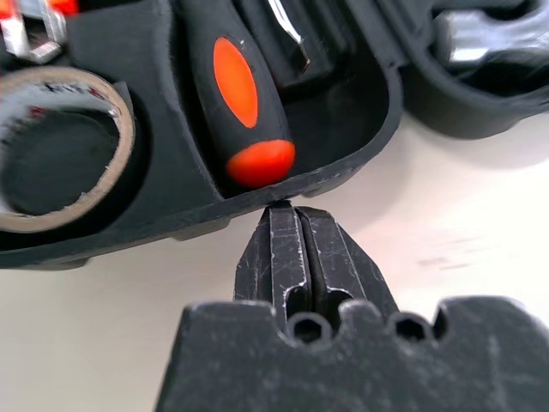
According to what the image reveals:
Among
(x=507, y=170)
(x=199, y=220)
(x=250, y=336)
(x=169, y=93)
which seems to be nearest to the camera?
(x=250, y=336)

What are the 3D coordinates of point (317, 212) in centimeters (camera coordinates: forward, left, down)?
(8.9, -1.2, 0.2)

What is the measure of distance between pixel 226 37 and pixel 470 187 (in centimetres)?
11.6

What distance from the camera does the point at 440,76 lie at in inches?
4.88

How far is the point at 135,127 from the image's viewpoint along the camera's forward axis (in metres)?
0.117

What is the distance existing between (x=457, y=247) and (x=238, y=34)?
11.8 centimetres

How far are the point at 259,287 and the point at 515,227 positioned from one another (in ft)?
0.413

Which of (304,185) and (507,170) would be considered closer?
(304,185)

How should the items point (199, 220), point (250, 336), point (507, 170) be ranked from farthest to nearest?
1. point (507, 170)
2. point (199, 220)
3. point (250, 336)

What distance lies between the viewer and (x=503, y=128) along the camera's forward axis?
0.134 meters

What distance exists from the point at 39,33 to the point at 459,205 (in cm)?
17.9

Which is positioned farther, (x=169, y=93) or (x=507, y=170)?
(x=507, y=170)

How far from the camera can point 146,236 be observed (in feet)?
0.308

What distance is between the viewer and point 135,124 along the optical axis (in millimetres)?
114

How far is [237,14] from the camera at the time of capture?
12.6cm

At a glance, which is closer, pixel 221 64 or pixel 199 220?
pixel 199 220

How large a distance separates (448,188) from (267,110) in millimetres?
86

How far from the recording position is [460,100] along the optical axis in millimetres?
124

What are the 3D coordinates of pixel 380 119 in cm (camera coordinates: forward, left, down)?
(11.7, -3.7, -2.9)

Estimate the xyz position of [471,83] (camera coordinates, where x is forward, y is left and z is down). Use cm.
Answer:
(13.0, -7.7, -4.6)

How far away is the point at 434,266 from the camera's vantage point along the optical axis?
134mm

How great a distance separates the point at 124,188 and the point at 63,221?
20 mm

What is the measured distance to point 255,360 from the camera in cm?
4.6
